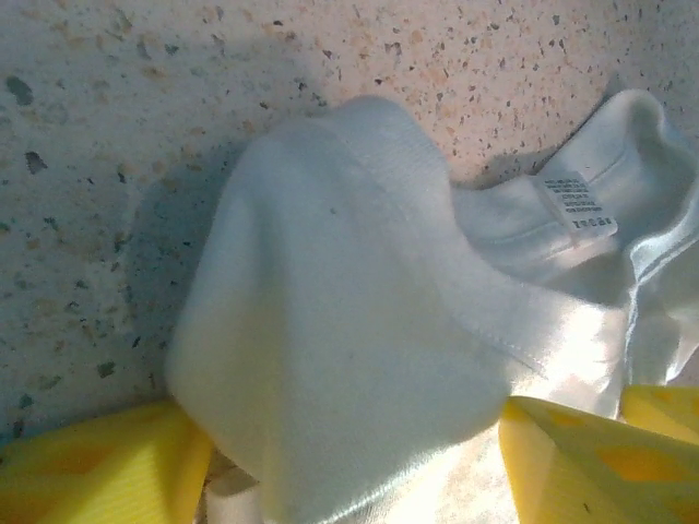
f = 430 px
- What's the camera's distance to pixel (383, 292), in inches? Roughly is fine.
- Its depth is about 4in.
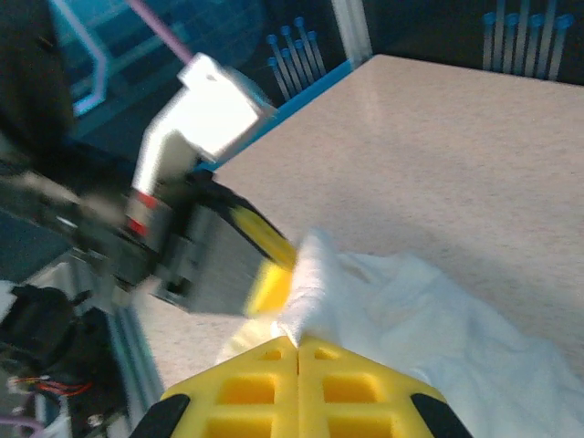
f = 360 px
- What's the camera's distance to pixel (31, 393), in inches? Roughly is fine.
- Its depth is about 19in.
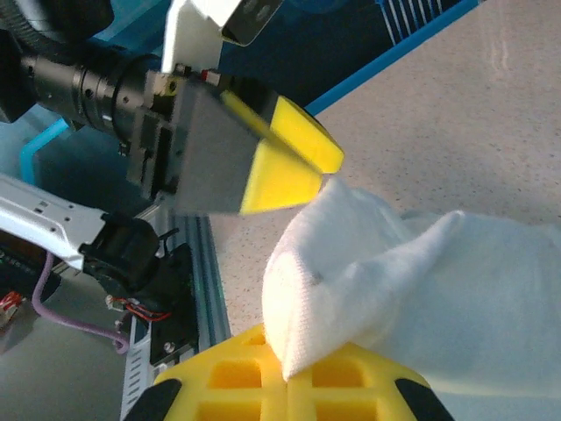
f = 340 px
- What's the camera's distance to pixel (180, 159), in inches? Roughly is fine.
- Its depth is about 6in.
